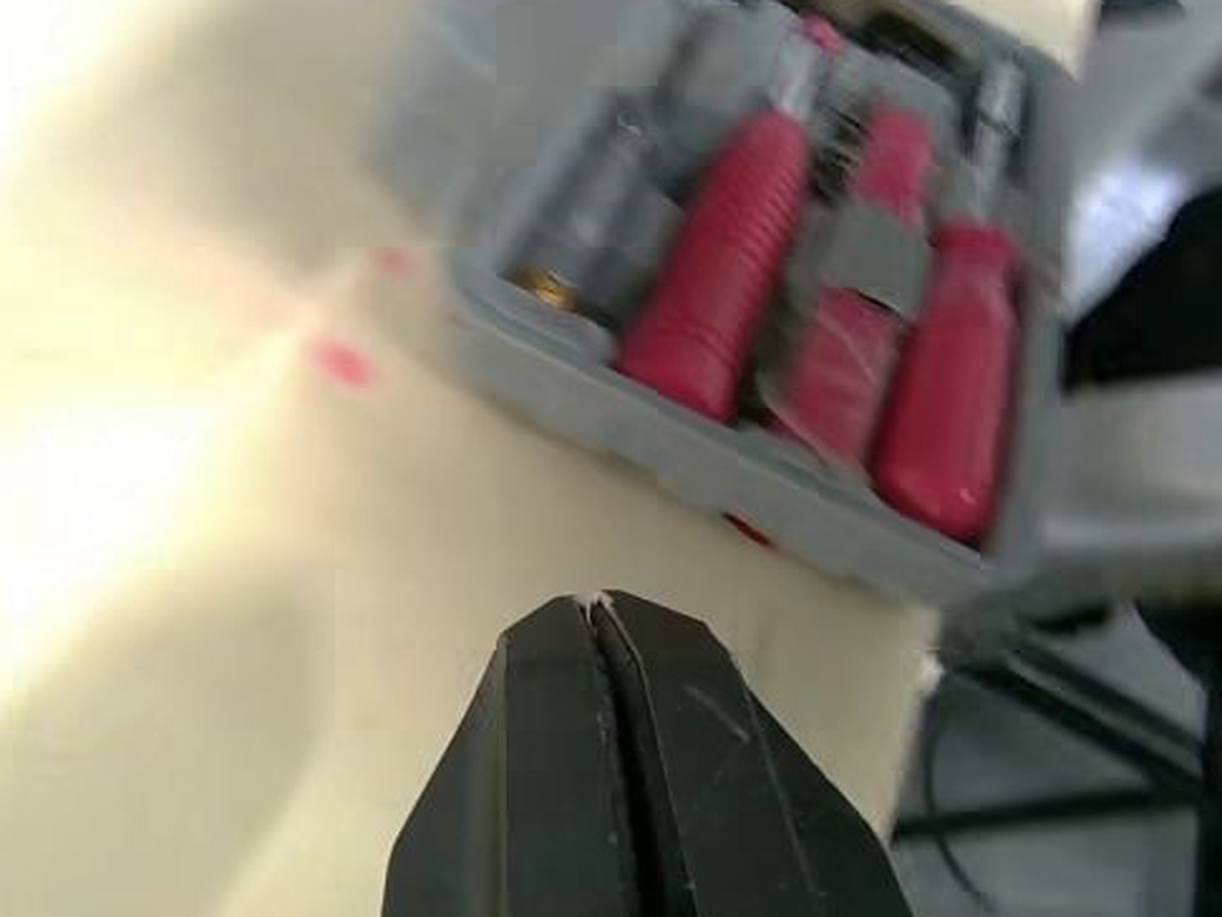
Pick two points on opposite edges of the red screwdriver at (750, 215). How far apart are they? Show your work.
Actual size ≈ 2.2 cm
Edges: (697, 197), (797, 231)
Size in the image = √((797 − 697)² + (231 − 197)²) = 106 px
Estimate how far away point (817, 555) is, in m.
0.175
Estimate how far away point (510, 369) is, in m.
0.171
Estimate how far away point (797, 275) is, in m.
0.200
